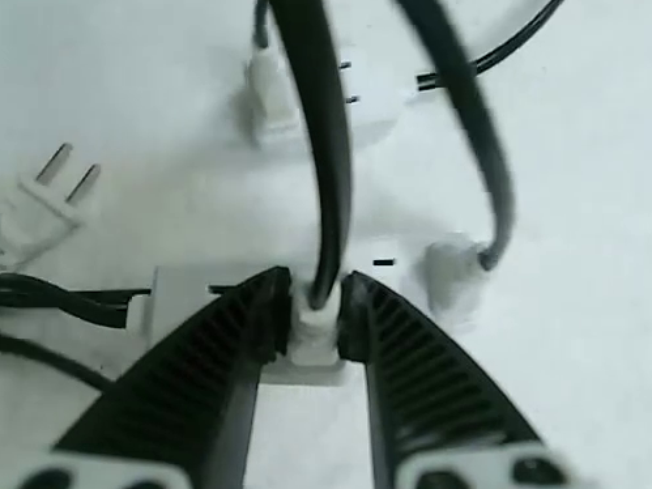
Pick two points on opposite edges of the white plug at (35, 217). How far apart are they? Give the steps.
True span ≈ 2.2 cm
Edge pixels: (13, 189), (57, 244)
Span in the image = sqrt((57 - 13)^2 + (244 - 189)^2) = 70 px
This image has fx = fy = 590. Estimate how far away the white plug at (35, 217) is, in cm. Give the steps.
Distance = focal length * true span / span in the image = 590 * 2.2 / 70 = 18.5 cm
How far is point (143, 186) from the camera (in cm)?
20.3
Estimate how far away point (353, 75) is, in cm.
19.0
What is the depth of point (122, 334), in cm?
19.3
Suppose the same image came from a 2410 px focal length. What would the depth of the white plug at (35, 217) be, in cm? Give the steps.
Distance = focal length * true span / span in the image = 2410 * 2.2 / 70 = 75.7 cm
